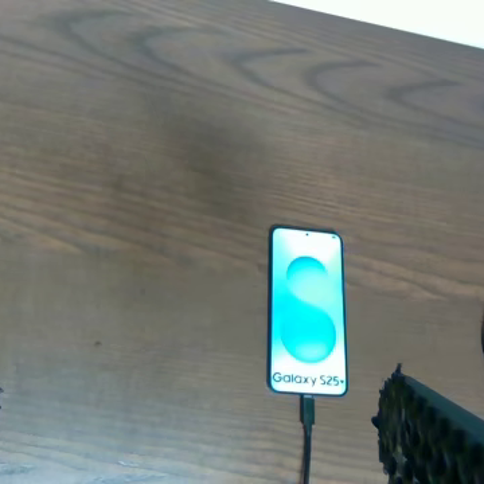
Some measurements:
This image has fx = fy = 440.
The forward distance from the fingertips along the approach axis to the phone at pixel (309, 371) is 0.235 meters.
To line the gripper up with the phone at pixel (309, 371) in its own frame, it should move 0.108 meters to the right and 0.209 meters down.
